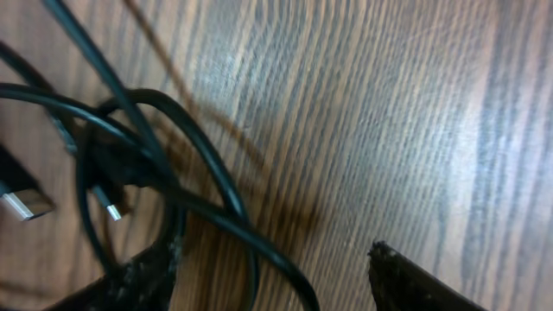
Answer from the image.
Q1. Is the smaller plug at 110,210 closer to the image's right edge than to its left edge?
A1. No.

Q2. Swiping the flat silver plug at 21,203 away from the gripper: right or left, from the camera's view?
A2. Left.

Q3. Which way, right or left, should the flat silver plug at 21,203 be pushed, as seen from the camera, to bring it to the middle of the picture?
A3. Right.

